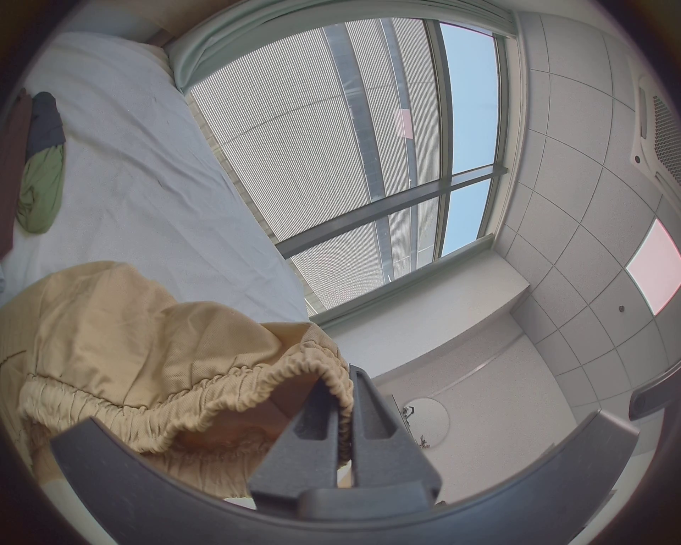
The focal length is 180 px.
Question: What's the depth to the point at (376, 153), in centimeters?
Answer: About 121.7 centimeters

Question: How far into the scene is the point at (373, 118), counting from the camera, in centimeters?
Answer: About 101.7 centimeters

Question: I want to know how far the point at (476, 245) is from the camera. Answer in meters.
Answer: About 2.142 meters

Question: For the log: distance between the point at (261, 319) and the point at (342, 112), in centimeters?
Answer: About 128.0 centimeters

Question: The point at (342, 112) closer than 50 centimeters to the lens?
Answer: Nope

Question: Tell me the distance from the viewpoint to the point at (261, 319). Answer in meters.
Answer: About 0.693 meters

